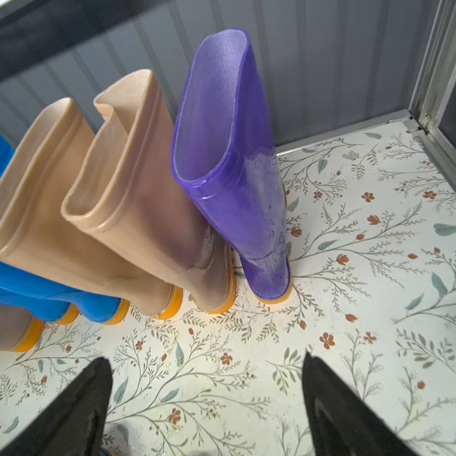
To line the purple boot at column 225, row 161 up vertically with the end beige boot at column 128, row 205 in the picture, must the purple boot at column 225, row 161 slide to the right?
(A) no (B) yes
Answer: A
Is it wrong to say that the end beige boot at column 128, row 205 sits left of the purple boot at column 225, row 161 from the camera's point of view?
(A) yes (B) no
Answer: B
